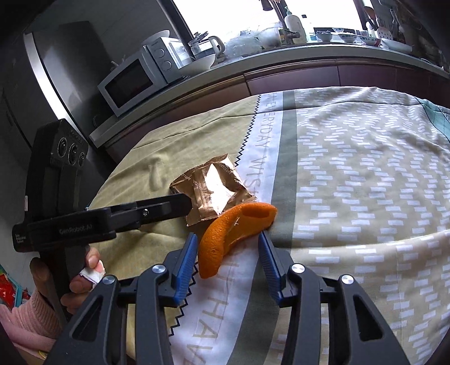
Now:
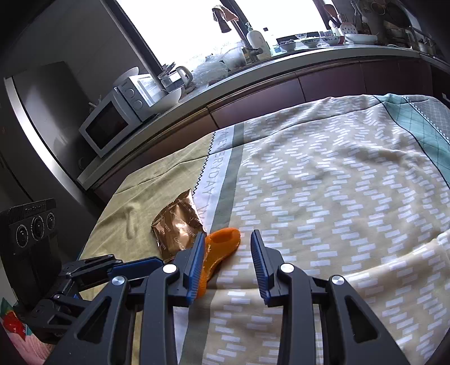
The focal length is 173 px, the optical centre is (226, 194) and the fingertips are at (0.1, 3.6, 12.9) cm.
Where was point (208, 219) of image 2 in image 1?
[268, 171]
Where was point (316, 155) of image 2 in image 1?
[372, 130]
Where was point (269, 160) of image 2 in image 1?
[328, 126]
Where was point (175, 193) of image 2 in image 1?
[218, 145]
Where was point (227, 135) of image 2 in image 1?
[276, 98]
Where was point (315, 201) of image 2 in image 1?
[380, 168]
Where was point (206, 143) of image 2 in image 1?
[250, 103]
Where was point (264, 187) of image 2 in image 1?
[328, 147]
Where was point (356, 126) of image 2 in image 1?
[402, 116]
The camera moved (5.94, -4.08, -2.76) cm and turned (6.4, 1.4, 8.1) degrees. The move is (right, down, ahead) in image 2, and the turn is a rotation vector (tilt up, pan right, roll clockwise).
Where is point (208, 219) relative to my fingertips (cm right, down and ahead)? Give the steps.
Same point in image 1: (268, 171)
Lens distortion: small
With the camera's turn undone = (268, 171) rotated by (-6.4, -1.4, -8.1) degrees = (261, 185)
Parallax in x = 261 - 208 = 53 px
Pixels from centre = 261 - 226 = 35 px
Depth = (focal length * move right - pixels from centre * move ahead) / parallax = (173 * 5.94 - 35 * (-2.76)) / 53 = (1027.62 - (-96.6)) / 53 = 1124.22 / 53 = 21.2 cm
Right of the camera = (x - centre x) * depth / focal length = (208 - 226) * 21.2 / 173 = -2.2 cm
Down from the camera = (y - centre y) * depth / focal length = (219 - 194) * 21.2 / 173 = 3.1 cm
Offset = (right, down, depth) - fingertips = (-2.2, 3.1, 21.2) - (0.1, 3.6, 12.9) = (-2.3, -0.5, 8.3) cm
Would the fingertips close on that exact spot? no
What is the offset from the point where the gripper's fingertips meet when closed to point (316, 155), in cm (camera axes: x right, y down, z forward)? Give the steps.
Same point in image 1: (372, 130)
Lens distortion: too large to triangulate
Depth by eye: about 19.3 cm
Right of the camera: about 11.3 cm
Down from the camera: about -5.0 cm
Offset = (right, down, depth) - fingertips = (11.3, -5.0, 19.3) - (0.1, 3.6, 12.9) = (11.2, -8.6, 6.4) cm
Would the fingertips close on that exact spot? no
